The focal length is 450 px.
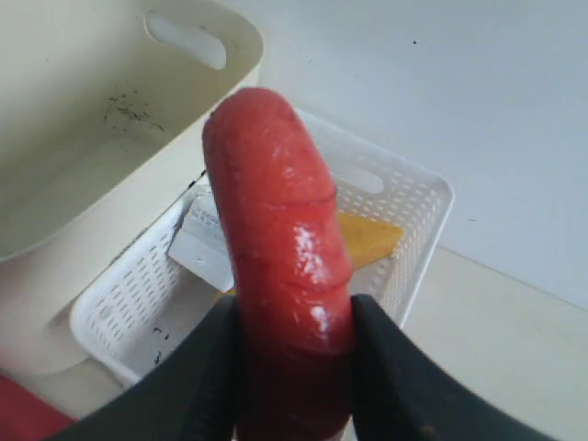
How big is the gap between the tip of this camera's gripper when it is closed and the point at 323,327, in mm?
31

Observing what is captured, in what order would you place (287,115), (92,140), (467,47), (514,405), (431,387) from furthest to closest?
(92,140), (514,405), (467,47), (287,115), (431,387)

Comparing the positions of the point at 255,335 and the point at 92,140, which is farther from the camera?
the point at 92,140

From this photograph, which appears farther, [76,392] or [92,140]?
[92,140]

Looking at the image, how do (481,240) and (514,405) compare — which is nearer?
(514,405)

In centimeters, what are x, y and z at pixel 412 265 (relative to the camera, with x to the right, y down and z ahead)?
(7.4, 3.8, 27.7)

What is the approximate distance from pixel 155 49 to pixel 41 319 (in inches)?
9.15

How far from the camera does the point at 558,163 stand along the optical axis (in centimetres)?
29.2

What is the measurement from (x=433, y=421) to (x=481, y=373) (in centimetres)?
29.4

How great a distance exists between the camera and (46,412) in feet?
0.837

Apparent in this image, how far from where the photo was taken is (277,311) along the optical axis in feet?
0.296

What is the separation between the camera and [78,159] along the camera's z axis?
392 mm

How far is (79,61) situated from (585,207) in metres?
0.390

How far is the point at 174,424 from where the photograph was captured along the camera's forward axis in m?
0.063

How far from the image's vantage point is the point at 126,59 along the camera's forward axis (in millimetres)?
381

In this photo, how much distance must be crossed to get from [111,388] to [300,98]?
0.236 metres

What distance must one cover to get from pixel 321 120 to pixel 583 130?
16.6cm

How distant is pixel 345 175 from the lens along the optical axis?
1.154 ft

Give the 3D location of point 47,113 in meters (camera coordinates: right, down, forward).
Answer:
(-0.196, -0.072, 0.367)

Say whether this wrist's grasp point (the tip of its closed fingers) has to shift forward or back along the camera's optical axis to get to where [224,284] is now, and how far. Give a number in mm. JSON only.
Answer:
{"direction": "forward", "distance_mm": 143}

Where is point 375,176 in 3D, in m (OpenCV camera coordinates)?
(0.063, -0.019, 0.339)

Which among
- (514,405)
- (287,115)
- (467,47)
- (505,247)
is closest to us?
(287,115)

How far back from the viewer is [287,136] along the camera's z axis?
0.309 feet

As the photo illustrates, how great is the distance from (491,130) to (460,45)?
0.061 metres

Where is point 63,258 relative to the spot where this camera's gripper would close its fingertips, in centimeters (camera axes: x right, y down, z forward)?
(-10.0, -0.9, 7.8)

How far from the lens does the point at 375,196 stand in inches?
13.71

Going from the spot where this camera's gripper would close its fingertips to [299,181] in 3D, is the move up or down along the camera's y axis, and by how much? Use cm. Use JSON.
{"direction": "up", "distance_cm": 3.8}
